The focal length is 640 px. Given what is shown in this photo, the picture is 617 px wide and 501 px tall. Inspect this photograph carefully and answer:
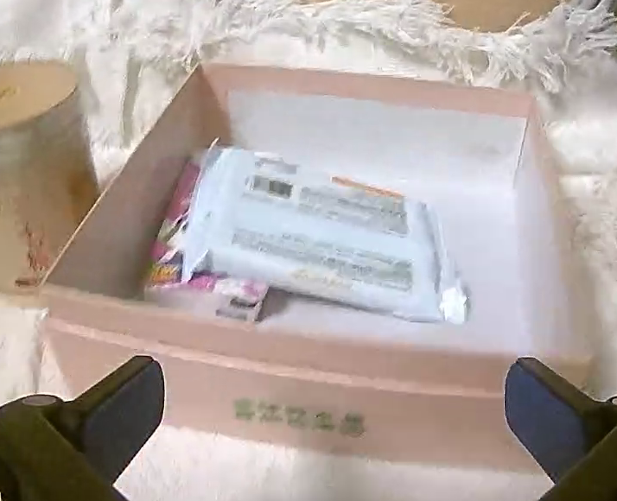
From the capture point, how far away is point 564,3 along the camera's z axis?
339 mm

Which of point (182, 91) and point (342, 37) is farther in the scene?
point (342, 37)

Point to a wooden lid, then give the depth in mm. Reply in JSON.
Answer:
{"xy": [8, 97], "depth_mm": 263}

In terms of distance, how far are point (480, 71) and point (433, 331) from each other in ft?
0.55

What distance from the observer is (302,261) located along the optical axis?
0.29 metres

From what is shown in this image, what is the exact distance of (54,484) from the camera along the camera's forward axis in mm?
70

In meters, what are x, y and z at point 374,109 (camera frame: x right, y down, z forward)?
(0.037, -0.080, 0.360)

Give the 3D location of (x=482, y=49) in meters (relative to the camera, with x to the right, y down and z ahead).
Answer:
(0.102, -0.118, 0.360)

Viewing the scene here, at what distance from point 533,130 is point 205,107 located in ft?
0.61

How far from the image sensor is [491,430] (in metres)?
0.22

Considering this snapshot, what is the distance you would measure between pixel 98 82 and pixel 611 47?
1.040 feet

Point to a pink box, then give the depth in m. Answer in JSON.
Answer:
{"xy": [324, 398], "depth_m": 0.226}

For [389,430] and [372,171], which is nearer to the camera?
[389,430]

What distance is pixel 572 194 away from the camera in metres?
0.35

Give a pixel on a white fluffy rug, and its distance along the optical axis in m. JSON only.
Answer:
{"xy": [47, 19], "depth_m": 0.381}

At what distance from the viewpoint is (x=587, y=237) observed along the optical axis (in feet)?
1.09

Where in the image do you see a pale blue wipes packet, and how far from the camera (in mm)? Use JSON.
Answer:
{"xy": [324, 225], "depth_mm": 309}

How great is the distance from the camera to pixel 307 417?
236 mm

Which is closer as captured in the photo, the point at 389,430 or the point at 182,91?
the point at 389,430

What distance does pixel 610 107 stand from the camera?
36.6 centimetres

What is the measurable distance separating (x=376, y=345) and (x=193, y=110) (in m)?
0.20

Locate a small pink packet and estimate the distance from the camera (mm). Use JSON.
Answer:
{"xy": [174, 256], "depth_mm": 293}
